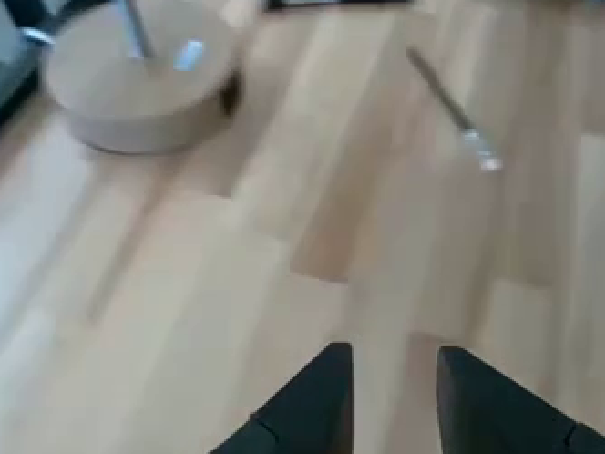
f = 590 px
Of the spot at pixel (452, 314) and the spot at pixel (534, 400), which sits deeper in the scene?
spot at pixel (452, 314)

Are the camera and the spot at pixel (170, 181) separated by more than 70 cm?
No

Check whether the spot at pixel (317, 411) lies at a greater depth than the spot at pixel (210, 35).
No

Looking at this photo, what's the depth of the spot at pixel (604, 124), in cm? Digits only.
43.2

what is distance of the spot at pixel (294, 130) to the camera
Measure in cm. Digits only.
44.3

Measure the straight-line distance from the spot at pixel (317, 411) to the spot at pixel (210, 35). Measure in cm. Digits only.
42.8

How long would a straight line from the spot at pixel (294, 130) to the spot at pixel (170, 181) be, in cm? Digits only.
9.7

